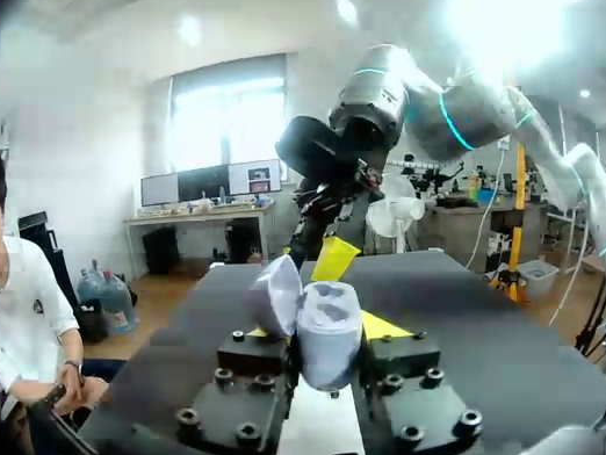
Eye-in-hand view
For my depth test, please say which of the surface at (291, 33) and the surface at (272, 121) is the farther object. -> the surface at (272, 121)
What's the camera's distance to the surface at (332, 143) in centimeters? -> 23 centimetres
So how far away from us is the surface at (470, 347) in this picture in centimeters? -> 25 centimetres
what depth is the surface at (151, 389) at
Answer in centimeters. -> 23 centimetres
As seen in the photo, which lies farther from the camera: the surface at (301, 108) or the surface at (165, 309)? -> the surface at (301, 108)
